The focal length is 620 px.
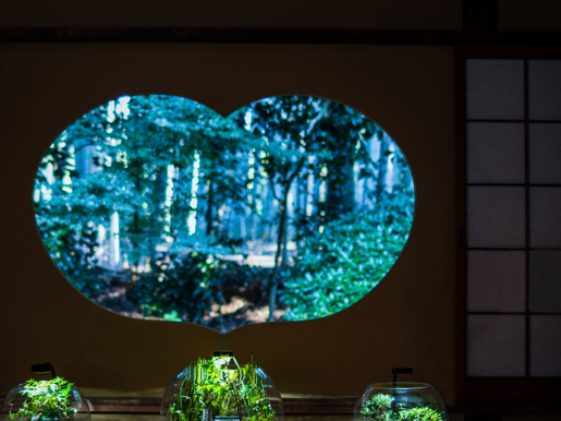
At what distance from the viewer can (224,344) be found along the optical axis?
3217 millimetres

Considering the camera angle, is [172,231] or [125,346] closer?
[125,346]

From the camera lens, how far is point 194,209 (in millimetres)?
6034

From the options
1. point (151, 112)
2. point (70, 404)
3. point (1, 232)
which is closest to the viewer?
point (70, 404)

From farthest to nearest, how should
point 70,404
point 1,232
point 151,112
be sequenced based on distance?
1. point 151,112
2. point 1,232
3. point 70,404

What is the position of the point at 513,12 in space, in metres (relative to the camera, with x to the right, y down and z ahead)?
(1.23, -1.05, 3.48)

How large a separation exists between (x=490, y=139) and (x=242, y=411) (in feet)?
6.44

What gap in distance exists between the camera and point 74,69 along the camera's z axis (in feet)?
10.8

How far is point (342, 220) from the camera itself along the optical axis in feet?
21.0

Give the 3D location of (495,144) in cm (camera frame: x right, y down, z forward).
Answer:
(113, -35, 344)

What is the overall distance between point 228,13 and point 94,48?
74 centimetres

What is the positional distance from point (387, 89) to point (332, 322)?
126 centimetres

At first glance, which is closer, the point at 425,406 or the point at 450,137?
the point at 425,406

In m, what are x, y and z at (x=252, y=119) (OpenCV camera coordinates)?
(-0.29, -0.90, 6.22)

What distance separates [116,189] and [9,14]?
280 cm

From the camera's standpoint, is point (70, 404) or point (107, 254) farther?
point (107, 254)

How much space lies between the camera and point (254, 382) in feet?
8.66

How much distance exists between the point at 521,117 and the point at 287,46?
4.28ft

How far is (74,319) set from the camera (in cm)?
318

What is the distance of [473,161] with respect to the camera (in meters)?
3.42

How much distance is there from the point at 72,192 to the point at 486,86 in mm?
4063

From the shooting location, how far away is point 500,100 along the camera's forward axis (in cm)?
346

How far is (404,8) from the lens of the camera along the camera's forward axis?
3440mm
